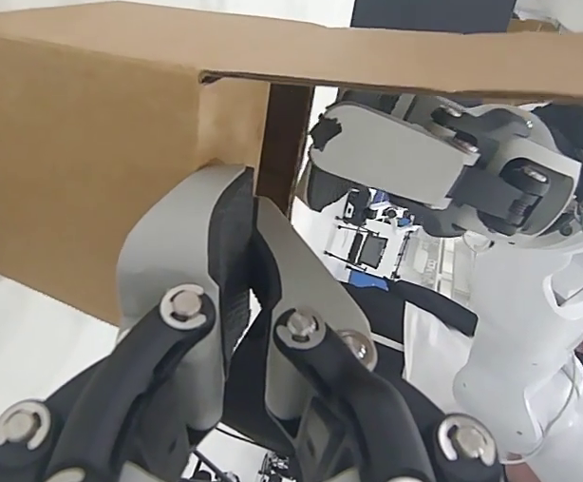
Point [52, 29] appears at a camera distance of 10.9 centimetres.
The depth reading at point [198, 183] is 10.4 centimetres.
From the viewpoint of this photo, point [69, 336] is 20.3 centimetres away.
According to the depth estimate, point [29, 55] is 10.1 centimetres from the camera.
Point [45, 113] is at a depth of 10.9 centimetres.
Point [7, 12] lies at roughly 12.0 centimetres from the camera.
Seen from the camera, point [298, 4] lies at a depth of 35.0 centimetres.
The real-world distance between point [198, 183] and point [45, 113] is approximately 4.7 centimetres.
